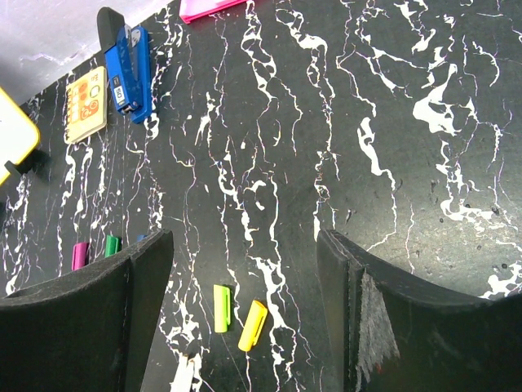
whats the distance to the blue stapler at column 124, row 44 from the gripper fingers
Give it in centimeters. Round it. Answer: Roughly 38 cm.
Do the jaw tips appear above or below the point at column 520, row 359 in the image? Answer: Above.
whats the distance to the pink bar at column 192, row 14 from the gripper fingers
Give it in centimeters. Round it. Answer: Roughly 36 cm.
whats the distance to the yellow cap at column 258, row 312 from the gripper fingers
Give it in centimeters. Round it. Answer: Roughly 15 cm.
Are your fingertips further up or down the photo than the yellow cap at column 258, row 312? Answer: Up.
